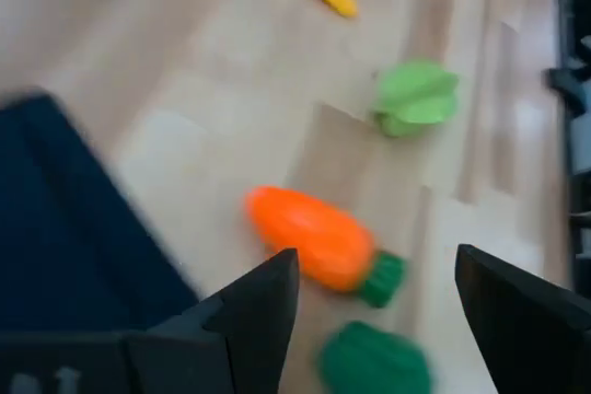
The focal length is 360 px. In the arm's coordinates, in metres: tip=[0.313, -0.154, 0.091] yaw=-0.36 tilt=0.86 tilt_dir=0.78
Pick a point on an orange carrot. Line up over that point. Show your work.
Orange carrot: pixel (316, 241)
Spot straight below the gripper: (284, 302)
Gap right in the picture ≈ 0.004 m
Gap up in the picture ≈ 0.025 m
Picture right, in the arm's axes = (cos(yaw), sin(yaw)) = (cos(-0.36), sin(-0.36)) = (0.936, -0.352)
Picture up, in the arm's axes = (-sin(yaw), cos(yaw)) = (0.352, 0.936)
Move = gap right × picture right + gap up × picture up = 0.004 × (0.936, -0.352) + 0.025 × (0.352, 0.936) = (0.013, 0.022) m
New position = tip + move = (0.313, -0.154) + (0.013, 0.022) = (0.326, -0.132) m
Distance to move = √(0.013² + 0.022²) = 0.026 m
Lined up already (within 0.02 m)? 0.026 ≥ 0.02, so no
